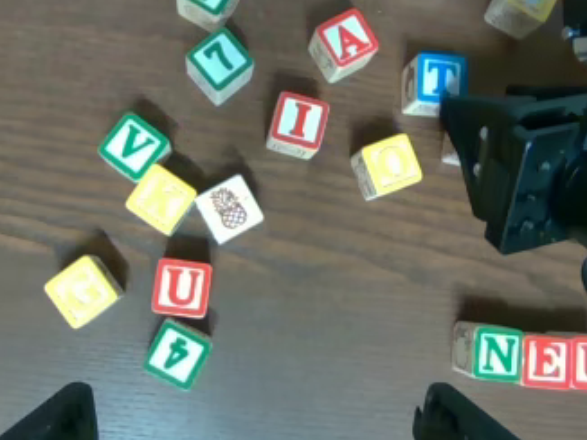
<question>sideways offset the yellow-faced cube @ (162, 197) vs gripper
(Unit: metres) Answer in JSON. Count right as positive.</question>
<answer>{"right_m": -0.051}</answer>
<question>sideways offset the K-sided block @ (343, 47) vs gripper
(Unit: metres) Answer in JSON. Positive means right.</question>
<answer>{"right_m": 0.054}</answer>
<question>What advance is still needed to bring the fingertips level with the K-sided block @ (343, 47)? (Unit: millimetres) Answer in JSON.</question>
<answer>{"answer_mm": 286}</answer>
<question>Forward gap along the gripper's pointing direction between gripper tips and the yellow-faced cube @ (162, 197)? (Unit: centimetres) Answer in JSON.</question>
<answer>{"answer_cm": 23.0}</answer>
